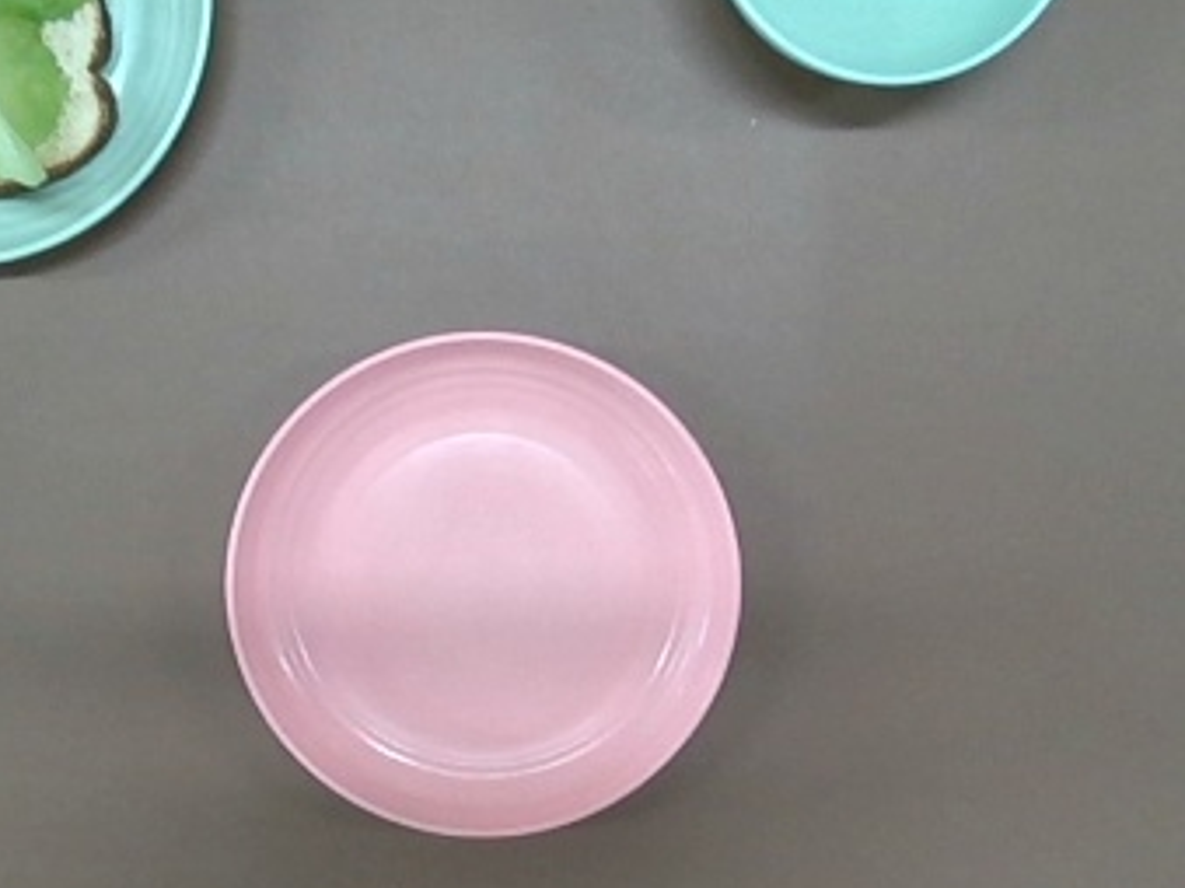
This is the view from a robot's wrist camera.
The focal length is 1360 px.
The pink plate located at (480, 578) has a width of 20.0 cm.
